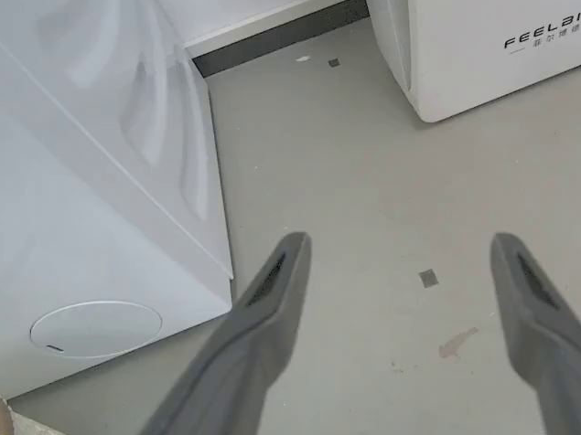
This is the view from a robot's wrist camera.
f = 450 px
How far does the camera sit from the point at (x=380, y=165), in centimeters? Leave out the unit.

60.9

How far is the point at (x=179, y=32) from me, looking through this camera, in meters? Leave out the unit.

0.846

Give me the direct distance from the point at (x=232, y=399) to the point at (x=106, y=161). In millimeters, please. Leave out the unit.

351

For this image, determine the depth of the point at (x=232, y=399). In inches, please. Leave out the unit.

2.9

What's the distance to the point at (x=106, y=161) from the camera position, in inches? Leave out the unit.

15.4

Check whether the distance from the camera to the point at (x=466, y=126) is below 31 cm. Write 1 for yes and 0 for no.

0

